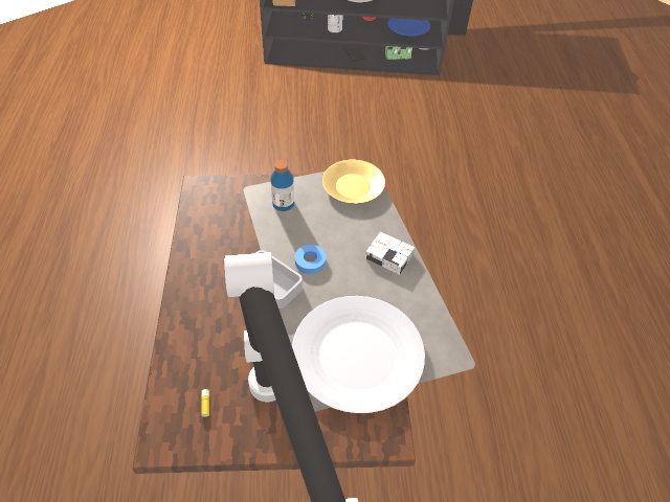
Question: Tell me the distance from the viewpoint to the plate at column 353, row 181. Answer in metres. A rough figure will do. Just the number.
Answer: 1.5

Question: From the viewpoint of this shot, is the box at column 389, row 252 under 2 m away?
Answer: yes

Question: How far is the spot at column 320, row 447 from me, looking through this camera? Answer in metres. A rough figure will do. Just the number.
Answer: 0.7

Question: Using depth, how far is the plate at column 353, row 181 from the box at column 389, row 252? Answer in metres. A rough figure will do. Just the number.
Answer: 0.3

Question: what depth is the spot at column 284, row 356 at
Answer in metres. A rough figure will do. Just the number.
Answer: 0.7

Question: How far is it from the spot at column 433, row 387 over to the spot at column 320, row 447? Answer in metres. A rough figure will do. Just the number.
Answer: 1.2

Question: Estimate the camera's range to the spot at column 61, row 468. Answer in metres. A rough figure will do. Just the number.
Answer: 1.7

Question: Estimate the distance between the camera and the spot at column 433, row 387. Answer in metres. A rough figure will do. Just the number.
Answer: 1.9

